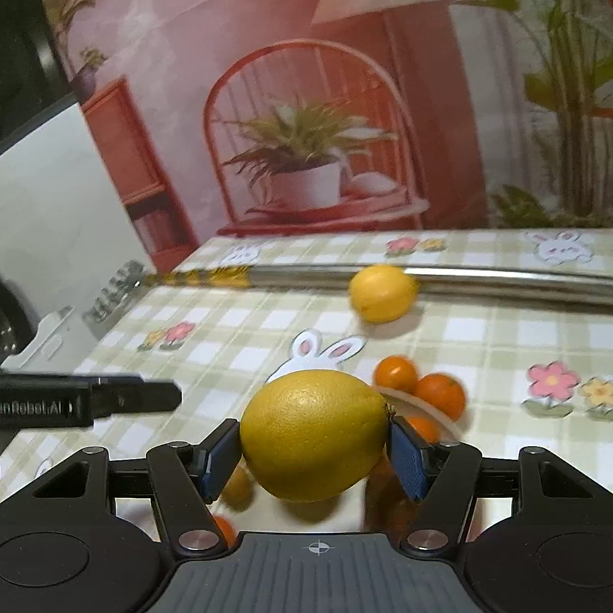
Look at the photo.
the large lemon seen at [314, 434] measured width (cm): 5
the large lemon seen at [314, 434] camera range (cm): 11
